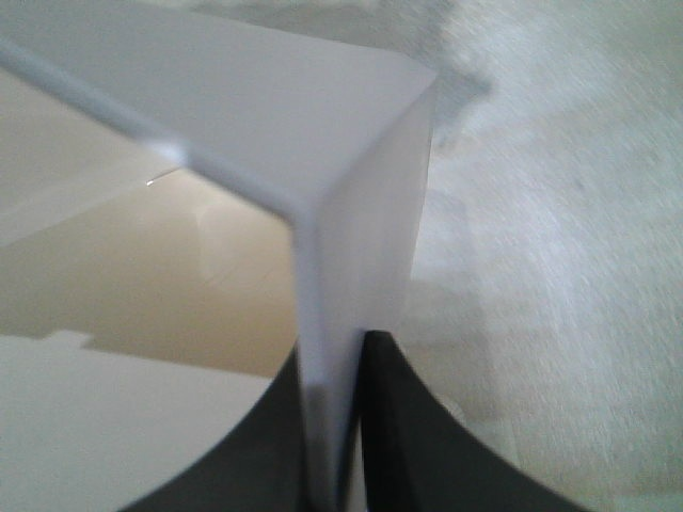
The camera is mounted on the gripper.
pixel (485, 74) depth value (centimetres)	66.3
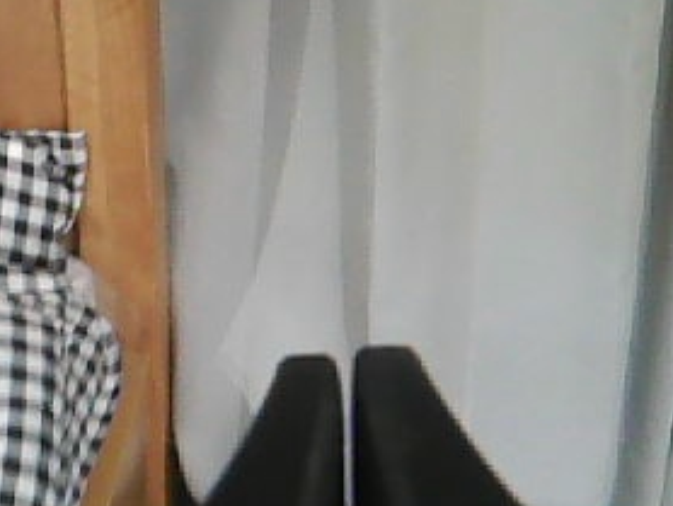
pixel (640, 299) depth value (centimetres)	117.9
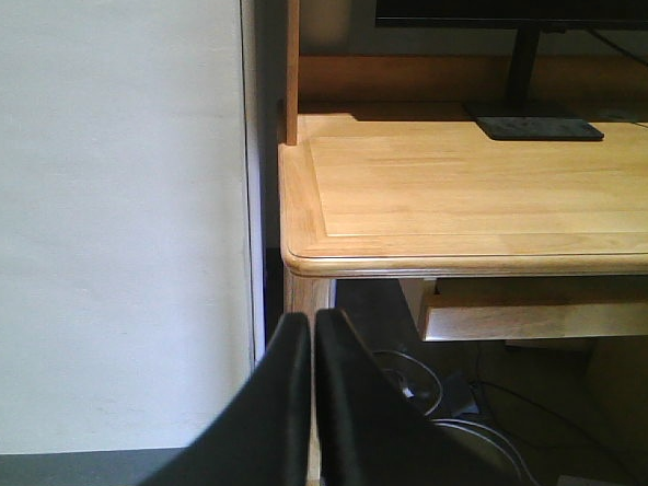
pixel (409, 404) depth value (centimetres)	8.3
